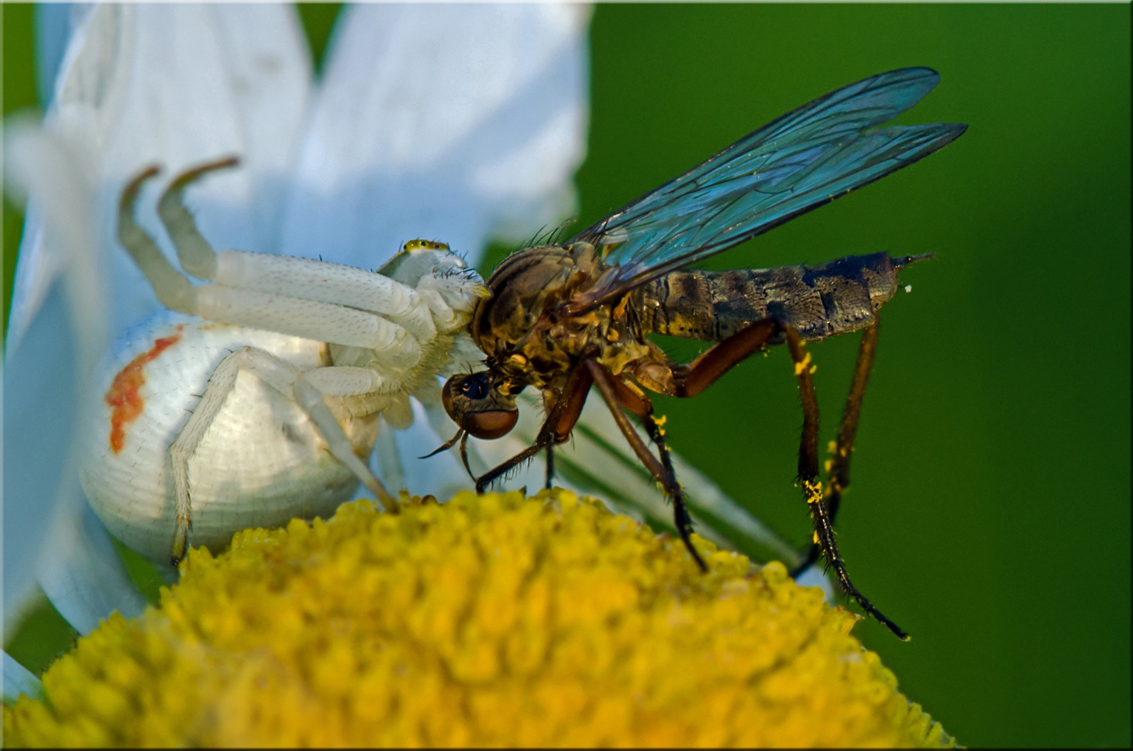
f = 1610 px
1. What's the length of the vector from the fly at (736,309) to the white crab spider at (260,379)? Report lengths in mm.
~10 mm
